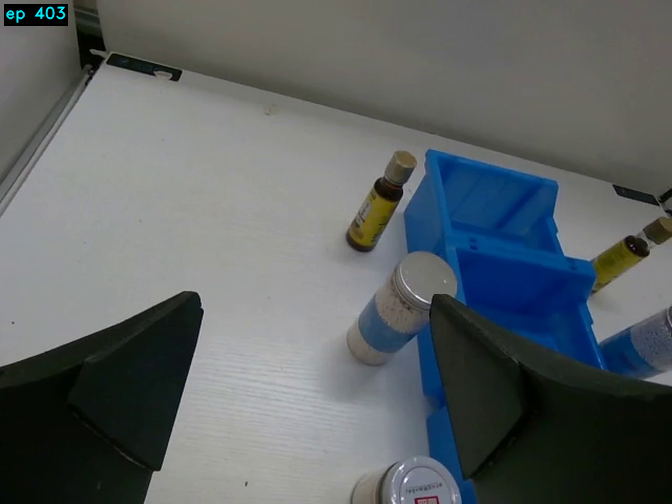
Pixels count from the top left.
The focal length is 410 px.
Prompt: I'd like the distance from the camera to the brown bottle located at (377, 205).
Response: Approximately 49.4cm

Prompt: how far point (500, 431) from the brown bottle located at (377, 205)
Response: Approximately 41.9cm

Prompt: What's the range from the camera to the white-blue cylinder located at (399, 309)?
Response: Approximately 37.3cm

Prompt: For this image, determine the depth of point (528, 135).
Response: Approximately 78.5cm

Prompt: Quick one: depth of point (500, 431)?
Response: Approximately 8.7cm

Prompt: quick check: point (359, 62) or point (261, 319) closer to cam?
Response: Point (261, 319)

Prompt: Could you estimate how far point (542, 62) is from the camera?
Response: Approximately 67.1cm

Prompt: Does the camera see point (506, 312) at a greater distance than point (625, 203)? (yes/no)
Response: No

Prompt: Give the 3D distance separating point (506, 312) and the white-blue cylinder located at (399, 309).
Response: Approximately 26.3cm

